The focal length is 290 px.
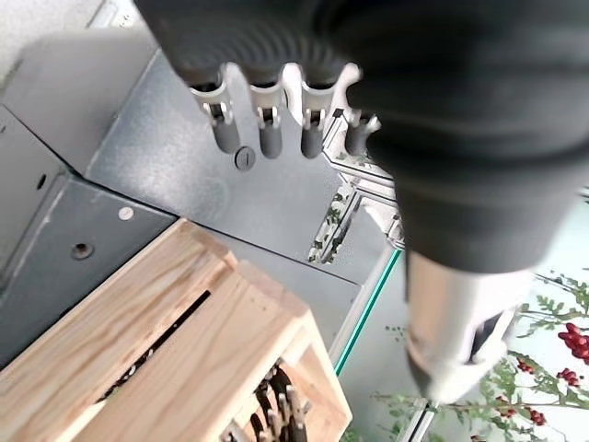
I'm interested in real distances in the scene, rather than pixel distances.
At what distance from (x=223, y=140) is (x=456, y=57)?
0.137 metres

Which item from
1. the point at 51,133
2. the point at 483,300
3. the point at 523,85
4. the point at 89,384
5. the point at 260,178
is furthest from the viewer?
the point at 260,178

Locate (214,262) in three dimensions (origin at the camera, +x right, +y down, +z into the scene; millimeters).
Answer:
(-53, 17, 180)

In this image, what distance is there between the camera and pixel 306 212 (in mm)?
388

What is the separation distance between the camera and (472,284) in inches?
2.57

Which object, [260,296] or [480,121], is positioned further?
[260,296]

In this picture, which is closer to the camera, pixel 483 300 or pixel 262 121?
pixel 483 300

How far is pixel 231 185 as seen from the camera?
257 millimetres

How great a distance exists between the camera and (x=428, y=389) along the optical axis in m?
0.096

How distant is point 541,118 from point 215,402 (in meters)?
0.144

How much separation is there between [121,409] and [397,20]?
17.9 centimetres

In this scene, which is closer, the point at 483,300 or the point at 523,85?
the point at 523,85

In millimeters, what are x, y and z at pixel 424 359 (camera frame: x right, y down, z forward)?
(38, 38, 88)

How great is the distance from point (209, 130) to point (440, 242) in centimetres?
20.2

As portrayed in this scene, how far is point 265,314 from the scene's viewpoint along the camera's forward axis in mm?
148

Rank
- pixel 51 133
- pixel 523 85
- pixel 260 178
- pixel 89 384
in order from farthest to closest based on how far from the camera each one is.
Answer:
pixel 260 178 > pixel 51 133 > pixel 89 384 > pixel 523 85

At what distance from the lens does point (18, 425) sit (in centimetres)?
14.3

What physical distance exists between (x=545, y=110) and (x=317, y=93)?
0.102 m

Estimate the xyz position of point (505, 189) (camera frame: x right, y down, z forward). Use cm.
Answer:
(3.7, -0.8, 5.1)

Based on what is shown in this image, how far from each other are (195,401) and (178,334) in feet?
0.124

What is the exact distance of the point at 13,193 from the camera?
0.648 ft

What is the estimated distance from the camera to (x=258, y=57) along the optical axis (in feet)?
0.252

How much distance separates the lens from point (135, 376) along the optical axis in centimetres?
14.6
